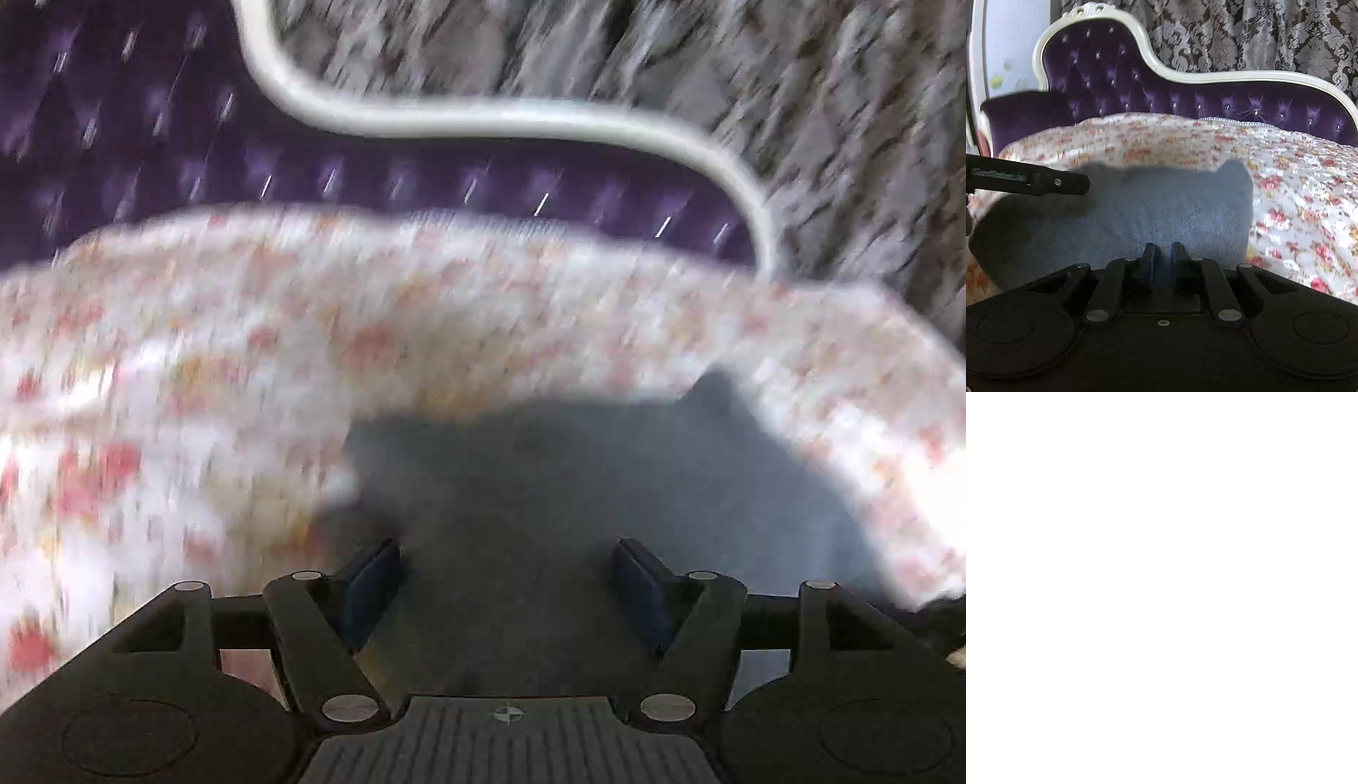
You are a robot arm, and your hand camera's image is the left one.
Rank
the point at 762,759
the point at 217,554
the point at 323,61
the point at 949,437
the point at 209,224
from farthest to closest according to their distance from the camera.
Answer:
1. the point at 323,61
2. the point at 209,224
3. the point at 949,437
4. the point at 217,554
5. the point at 762,759

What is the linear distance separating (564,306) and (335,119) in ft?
1.45

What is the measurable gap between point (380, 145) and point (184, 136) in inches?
10.61

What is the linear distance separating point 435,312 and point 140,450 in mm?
251

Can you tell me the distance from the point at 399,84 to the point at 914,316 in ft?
2.95

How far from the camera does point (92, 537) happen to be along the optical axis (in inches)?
6.52

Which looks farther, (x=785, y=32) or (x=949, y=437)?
(x=785, y=32)

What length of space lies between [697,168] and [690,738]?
796 mm

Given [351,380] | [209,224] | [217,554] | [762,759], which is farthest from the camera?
[209,224]

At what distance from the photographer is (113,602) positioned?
146 millimetres

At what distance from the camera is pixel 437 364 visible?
34.4 centimetres

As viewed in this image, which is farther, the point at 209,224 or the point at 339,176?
the point at 339,176

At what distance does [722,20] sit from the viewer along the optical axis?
1.874ft

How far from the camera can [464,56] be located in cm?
63.4

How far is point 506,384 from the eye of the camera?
32.9 centimetres

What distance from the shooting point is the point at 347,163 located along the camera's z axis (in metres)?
0.65

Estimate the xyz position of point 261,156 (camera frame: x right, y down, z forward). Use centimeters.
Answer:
(-29.5, -31.6, 62.1)

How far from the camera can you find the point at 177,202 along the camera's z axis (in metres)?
0.60

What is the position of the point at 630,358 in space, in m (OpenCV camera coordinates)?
(0.109, -0.026, 0.387)

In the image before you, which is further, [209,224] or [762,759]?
[209,224]

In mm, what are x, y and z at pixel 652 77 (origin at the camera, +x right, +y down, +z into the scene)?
(242, -469, 663)

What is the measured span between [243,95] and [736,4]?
0.69 m

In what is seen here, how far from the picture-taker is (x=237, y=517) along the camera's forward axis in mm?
202
